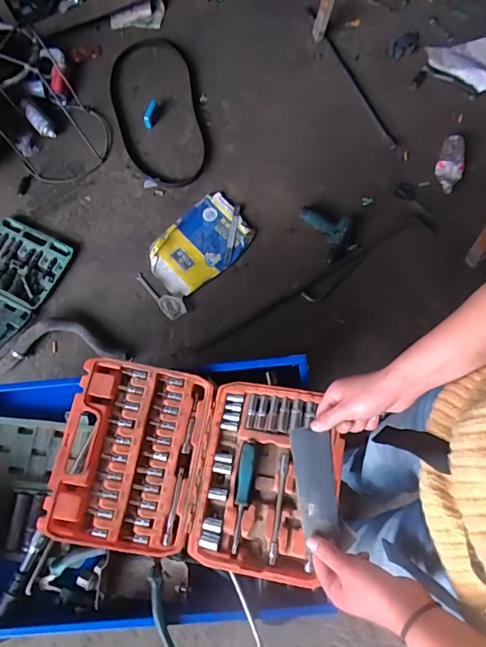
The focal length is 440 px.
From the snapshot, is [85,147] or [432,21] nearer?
[85,147]

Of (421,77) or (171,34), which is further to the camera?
(421,77)

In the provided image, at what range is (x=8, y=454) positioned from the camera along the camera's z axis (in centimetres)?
69.0

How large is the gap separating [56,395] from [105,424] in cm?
12.5

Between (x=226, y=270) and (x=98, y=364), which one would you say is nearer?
(x=98, y=364)

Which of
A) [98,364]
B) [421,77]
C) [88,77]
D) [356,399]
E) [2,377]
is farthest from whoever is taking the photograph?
[421,77]

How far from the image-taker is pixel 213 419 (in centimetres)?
63.6

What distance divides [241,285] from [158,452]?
865 millimetres

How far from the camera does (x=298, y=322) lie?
1.403m

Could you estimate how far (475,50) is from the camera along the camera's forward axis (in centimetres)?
167.7

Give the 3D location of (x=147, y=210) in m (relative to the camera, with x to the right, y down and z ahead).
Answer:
(-0.317, -0.375, 1.448)

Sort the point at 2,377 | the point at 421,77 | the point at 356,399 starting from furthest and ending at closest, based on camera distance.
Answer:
the point at 421,77
the point at 2,377
the point at 356,399

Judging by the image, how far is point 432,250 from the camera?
1.516 m

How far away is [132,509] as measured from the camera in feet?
1.951

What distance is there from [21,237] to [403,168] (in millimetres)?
1331

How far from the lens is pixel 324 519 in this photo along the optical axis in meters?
0.511

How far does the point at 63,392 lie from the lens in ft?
2.232

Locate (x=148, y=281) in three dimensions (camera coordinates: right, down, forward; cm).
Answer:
(-30.1, -13.4, 139.9)

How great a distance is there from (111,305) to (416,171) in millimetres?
1166

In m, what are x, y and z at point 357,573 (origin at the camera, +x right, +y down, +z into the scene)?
(0.116, 0.252, 0.441)

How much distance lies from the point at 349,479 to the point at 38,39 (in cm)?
142.6

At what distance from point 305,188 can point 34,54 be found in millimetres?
880

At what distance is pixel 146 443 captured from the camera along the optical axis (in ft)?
2.057
